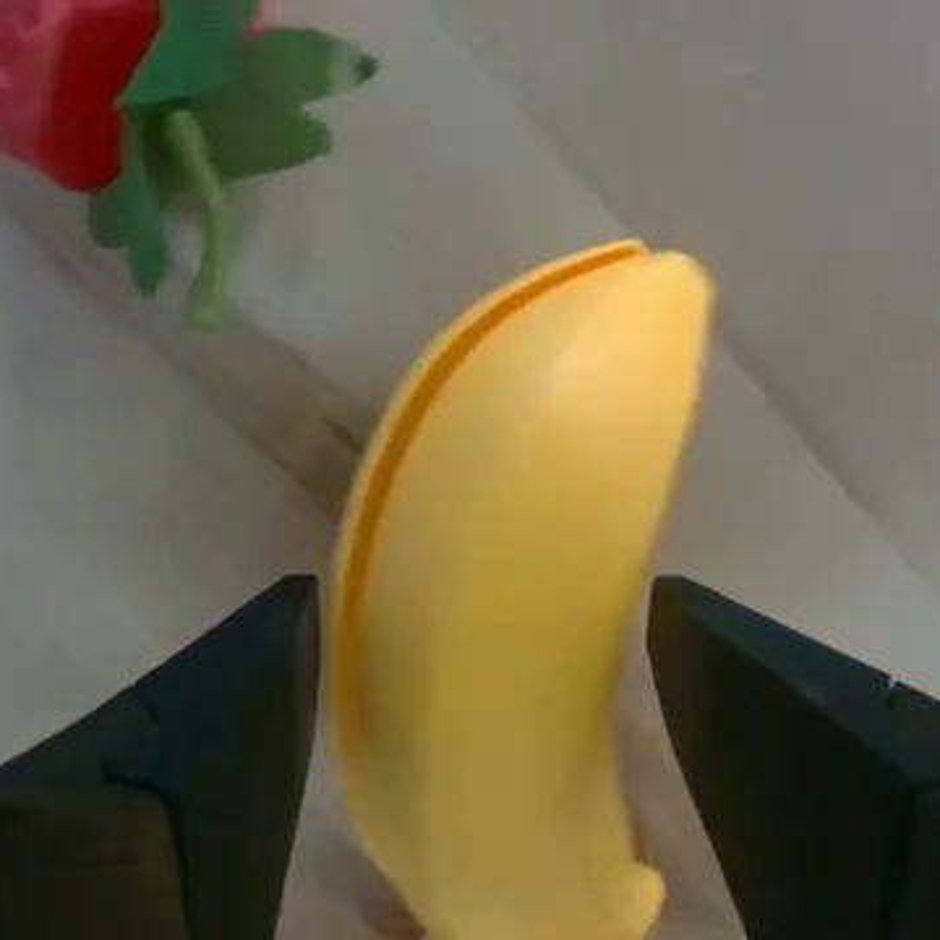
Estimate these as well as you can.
Relative to the jaws, the side-to-side position of the banana is 0.003 metres left.
